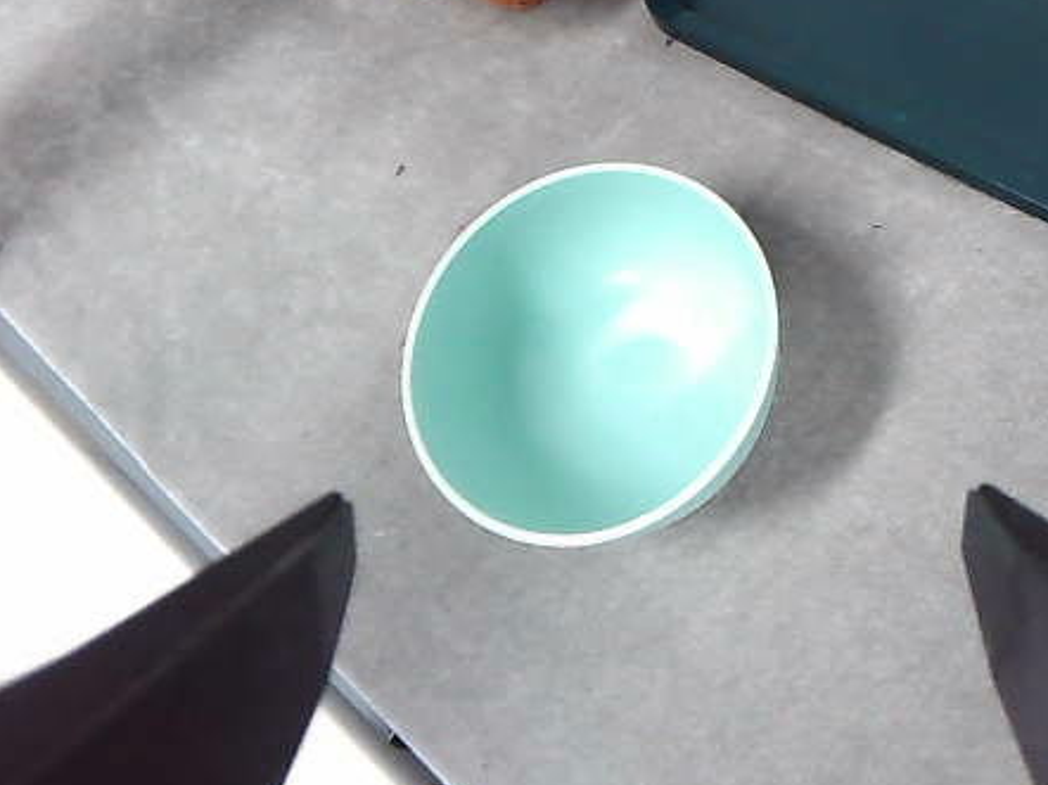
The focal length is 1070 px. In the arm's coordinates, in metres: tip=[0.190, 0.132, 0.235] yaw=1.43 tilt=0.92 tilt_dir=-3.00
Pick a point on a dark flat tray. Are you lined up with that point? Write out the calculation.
Dark flat tray: pixel (1046, 10)
Where the gripper would land if lowered vertically: (917, 719)
Gap right in the picture ≈ 0.071 m
Gap up in the picture ≈ 0.227 m
Picture right, in the arm's axes = (cos(yaw), sin(yaw)) = (cos(1.43), sin(1.43)) = (0.140, 0.990)
Picture up, in the arm's axes = (-sin(yaw), cos(yaw)) = (-0.990, 0.140)
Move = gap right × picture right + gap up × picture up = 0.071 × (0.140, 0.990) + 0.227 × (-0.990, 0.140) = (-0.215, 0.102) m
New position = tip + move = (0.190, 0.132) + (-0.215, 0.102) = (-0.025, 0.234) m
Length of the move = √((-0.215)² + 0.102²) = 0.238 m
Lined up (within 0.02 m)? 0.238 ≥ 0.02, so no
